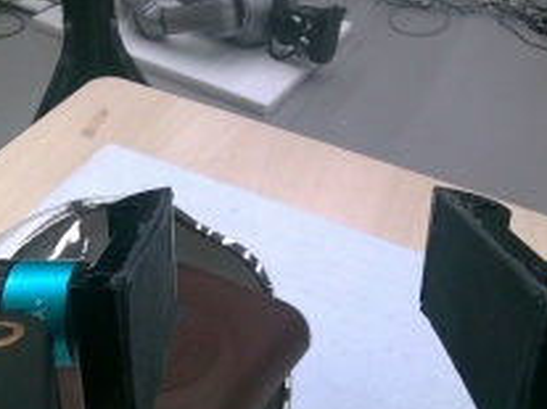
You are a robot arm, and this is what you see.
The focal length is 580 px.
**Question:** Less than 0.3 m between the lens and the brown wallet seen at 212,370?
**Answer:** yes

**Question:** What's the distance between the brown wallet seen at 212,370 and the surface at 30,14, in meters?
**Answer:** 2.057 m

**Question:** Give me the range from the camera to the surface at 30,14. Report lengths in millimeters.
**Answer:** 1935 mm

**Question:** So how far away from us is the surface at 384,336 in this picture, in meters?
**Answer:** 0.331 m

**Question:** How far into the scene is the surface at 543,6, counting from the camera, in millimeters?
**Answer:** 2558 mm

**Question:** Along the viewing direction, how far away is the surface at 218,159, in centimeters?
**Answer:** 46.4 cm

